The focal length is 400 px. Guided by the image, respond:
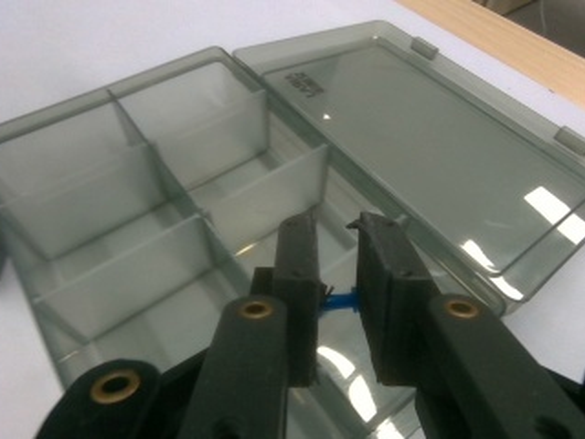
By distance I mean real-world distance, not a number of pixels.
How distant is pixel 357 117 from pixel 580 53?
159.9cm

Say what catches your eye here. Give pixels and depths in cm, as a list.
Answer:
- open organizer box (189,220): 15.1 cm

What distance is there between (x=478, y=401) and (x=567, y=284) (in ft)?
0.564

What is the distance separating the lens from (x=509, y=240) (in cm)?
19.4

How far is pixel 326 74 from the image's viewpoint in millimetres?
266

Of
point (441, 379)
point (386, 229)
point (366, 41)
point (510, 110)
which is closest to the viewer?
point (441, 379)

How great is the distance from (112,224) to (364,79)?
18.0cm

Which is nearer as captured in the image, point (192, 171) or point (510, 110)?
point (192, 171)

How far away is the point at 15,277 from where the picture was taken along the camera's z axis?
0.605 feet

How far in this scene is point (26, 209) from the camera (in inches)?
6.29

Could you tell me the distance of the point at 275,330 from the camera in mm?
63

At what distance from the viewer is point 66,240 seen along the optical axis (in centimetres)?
18.4

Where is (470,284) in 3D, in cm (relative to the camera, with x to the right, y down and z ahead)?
(6.5, 2.4, 14.3)

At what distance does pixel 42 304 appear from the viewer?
13.3 centimetres

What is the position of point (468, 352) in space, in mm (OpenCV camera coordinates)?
(25, 19, 57)

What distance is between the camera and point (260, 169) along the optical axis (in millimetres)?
222

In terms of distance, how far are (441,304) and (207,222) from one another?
0.340 ft

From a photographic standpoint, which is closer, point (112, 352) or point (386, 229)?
point (386, 229)
